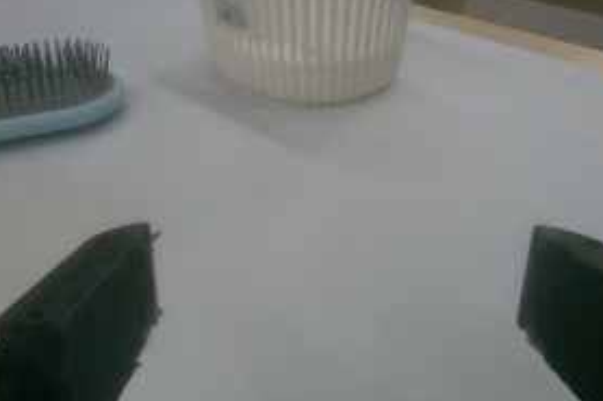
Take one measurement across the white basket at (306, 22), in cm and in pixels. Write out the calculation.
True span ≈ 13.1 cm
Opposite edges: (207, 30), (404, 30)
Span in the image = 404 - 207 = 197 px
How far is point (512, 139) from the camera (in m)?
0.289
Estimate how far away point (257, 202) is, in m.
0.248
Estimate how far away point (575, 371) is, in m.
0.084
